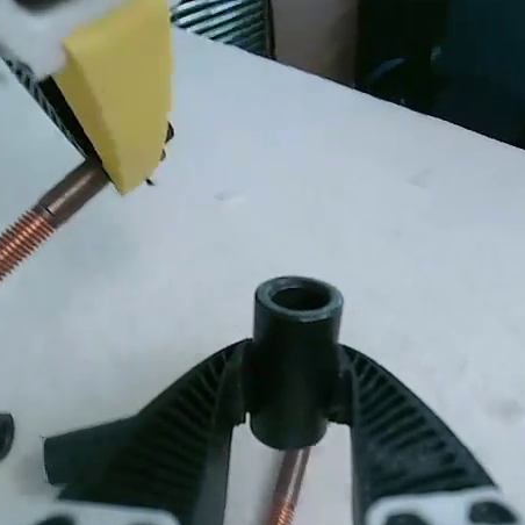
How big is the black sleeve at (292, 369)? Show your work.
Actual size ≈ 4.4 cm
Edges: (281, 450), (305, 278)
Size in pixels = √((305 − 281)² + (450 − 278)²) = 174 px
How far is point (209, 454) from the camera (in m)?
0.096
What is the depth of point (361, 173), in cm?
36.1
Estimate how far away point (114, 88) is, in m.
0.120
